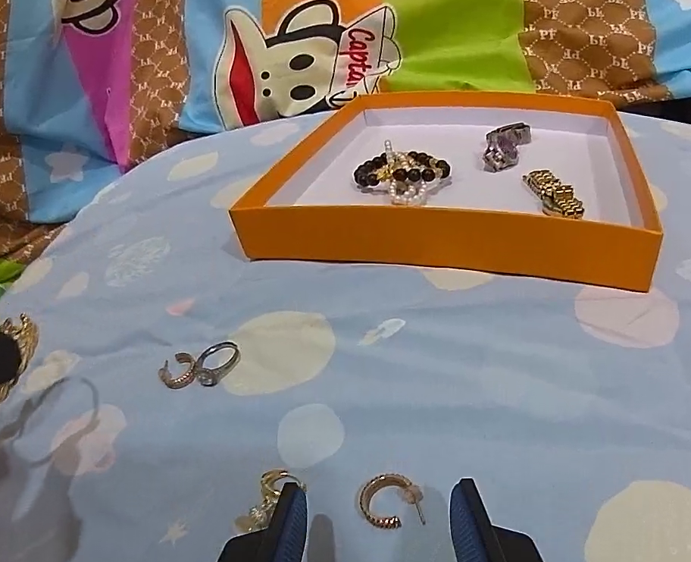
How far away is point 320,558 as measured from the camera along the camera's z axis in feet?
0.39

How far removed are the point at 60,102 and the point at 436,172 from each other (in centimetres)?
54.8

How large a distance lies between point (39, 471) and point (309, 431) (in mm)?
135

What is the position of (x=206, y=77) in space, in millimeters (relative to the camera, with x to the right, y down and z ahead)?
(-166, -250, 512)

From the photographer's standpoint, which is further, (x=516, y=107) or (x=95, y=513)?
(x=516, y=107)

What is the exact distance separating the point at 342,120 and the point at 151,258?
0.18 meters

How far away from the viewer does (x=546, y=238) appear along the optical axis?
0.18 m

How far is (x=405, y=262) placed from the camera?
0.22m

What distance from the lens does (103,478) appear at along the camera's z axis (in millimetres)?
162

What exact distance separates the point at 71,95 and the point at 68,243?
1.051 feet

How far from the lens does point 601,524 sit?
0.11 m

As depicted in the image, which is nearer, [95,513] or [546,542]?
[546,542]

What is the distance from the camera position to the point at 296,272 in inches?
9.38

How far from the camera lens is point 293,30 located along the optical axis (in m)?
0.47

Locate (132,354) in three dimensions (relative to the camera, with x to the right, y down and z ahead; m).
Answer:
(-0.109, 0.033, 0.219)

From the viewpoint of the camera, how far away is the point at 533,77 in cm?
41.6

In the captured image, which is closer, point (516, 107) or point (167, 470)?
point (167, 470)
